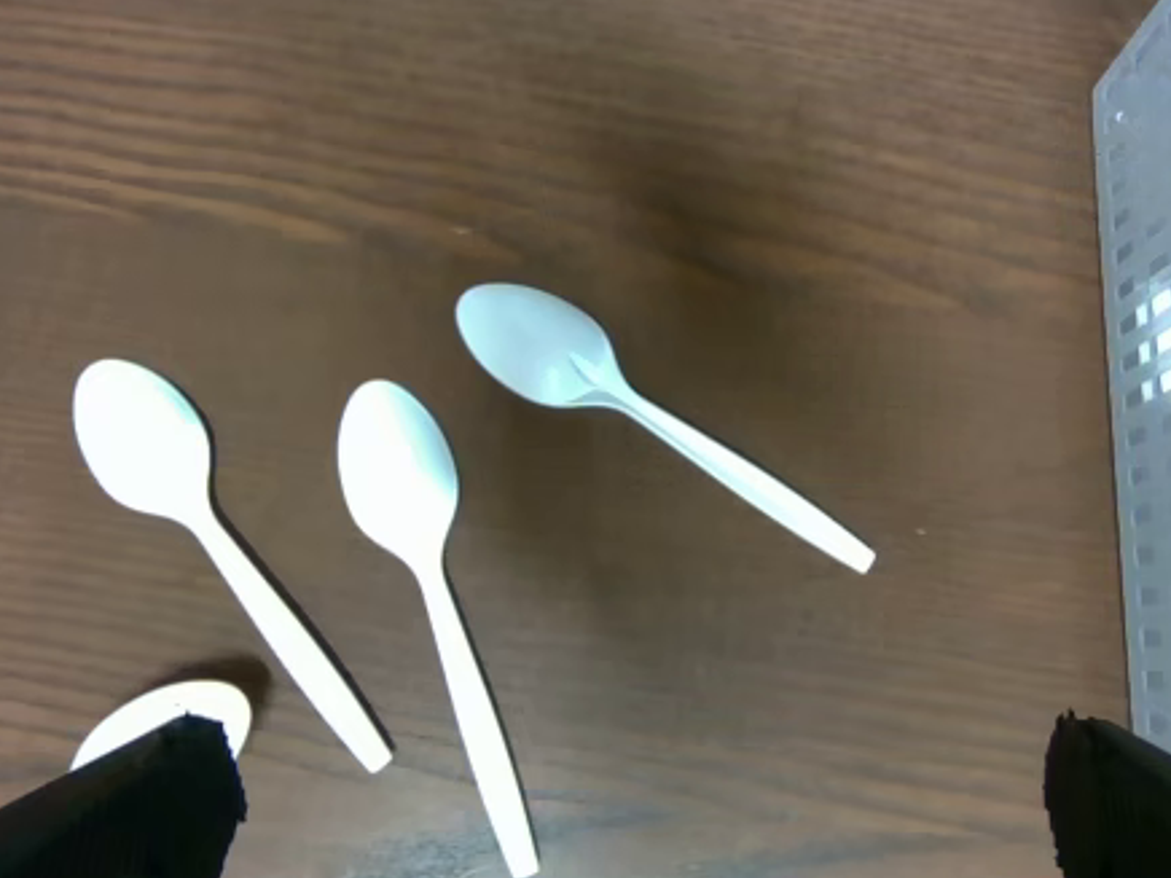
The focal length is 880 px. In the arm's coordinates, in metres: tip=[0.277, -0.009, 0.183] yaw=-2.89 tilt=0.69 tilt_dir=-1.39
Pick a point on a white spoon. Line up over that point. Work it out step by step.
White spoon: at (533, 336)
Going straight down, the gripper lands at: (589, 697)
Gap right in the image: about -0.022 m
Gap up in the image: about 0.120 m
Image right, in the arm's axes = (cos(yaw), sin(yaw)) = (cos(-2.89), sin(-2.89)) = (-0.969, -0.249)
Image up, in the arm's axes = (-sin(yaw), cos(yaw)) = (0.249, -0.969)
Move = gap right * image right + gap up * image up = -0.022 * (-0.969, -0.249) + 0.120 * (0.249, -0.969) = (0.051, -0.111) m
New position = tip + move = (0.277, -0.009) + (0.051, -0.111) = (0.328, -0.120) m
Length of the move = sqrt(0.051^2 + (-0.111)^2) = 0.122 m
Lined up to begin with (within 0.02 m)? 0.122 >= 0.02, so no
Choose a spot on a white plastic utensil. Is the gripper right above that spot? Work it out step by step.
White plastic utensil: at (138, 420)
Going straight down, the gripper lands at: (589, 697)
Gap right in the image: about -0.154 m
Gap up in the image: about 0.088 m
Image right, in the arm's axes = (cos(yaw), sin(yaw)) = (cos(-2.89), sin(-2.89)) = (-0.969, -0.249)
Image up, in the arm's axes = (-sin(yaw), cos(yaw)) = (0.249, -0.969)
Move = gap right * image right + gap up * image up = -0.154 * (-0.969, -0.249) + 0.088 * (0.249, -0.969) = (0.171, -0.047) m
New position = tip + move = (0.277, -0.009) + (0.171, -0.047) = (0.448, -0.056) m
Length of the move = sqrt(0.171^2 + (-0.047)^2) = 0.177 m
Lined up (within 0.02 m)? 0.177 >= 0.02, so no
